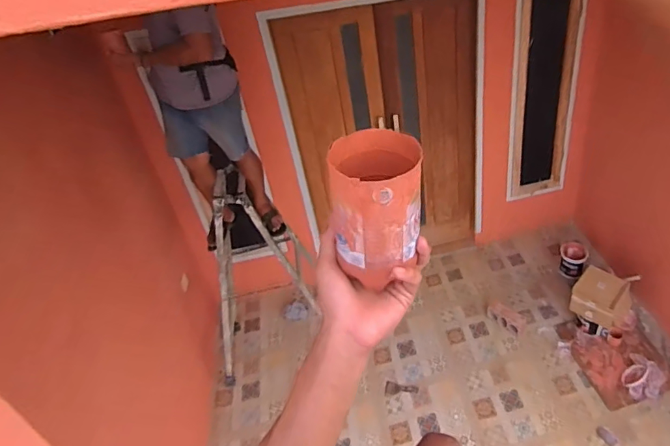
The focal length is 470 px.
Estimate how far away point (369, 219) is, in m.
0.414
